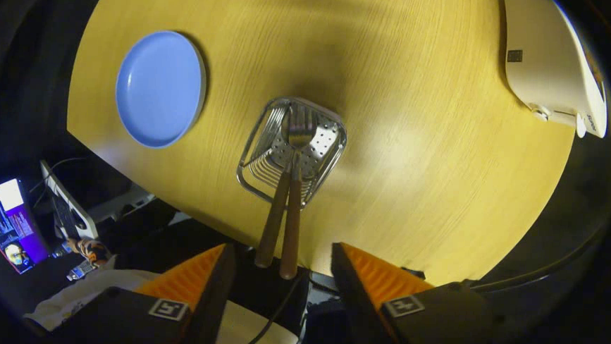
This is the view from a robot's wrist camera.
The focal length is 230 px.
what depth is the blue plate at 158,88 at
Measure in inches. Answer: 11.4 in.
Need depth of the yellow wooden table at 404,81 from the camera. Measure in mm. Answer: 239 mm.
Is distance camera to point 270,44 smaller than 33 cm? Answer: Yep.
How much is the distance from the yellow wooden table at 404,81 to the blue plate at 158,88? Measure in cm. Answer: 35.7 cm.
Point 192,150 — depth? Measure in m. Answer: 0.323 m.
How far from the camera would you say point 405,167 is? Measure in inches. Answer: 10.8 in.
